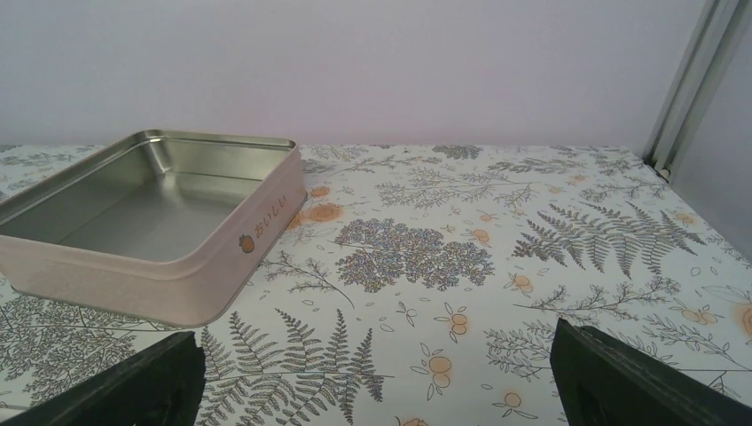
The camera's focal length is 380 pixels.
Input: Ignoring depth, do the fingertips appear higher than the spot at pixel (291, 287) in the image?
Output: No.
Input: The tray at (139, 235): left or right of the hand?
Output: Left.
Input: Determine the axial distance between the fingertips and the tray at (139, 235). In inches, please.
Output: 8.5 in.
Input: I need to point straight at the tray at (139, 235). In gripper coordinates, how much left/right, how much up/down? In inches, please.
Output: 8.6 in to the left / 3.4 in down.
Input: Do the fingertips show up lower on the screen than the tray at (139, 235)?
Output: Yes.
